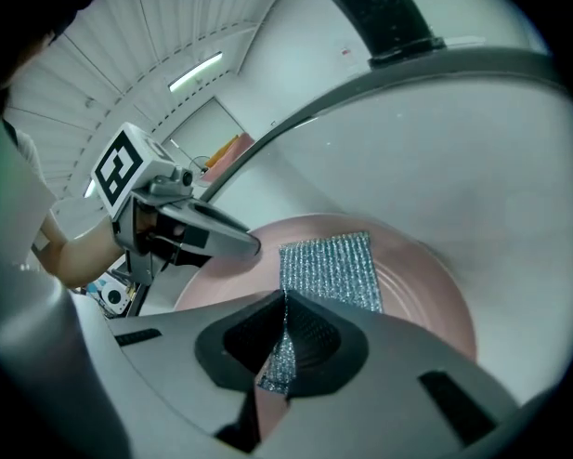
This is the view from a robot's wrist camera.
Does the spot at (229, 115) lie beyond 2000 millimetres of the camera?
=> Yes
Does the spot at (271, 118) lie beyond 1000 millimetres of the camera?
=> Yes
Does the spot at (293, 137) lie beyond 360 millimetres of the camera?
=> No
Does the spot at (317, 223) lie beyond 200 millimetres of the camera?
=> No
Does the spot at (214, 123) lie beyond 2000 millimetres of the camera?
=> Yes
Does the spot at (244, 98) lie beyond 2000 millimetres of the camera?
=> Yes
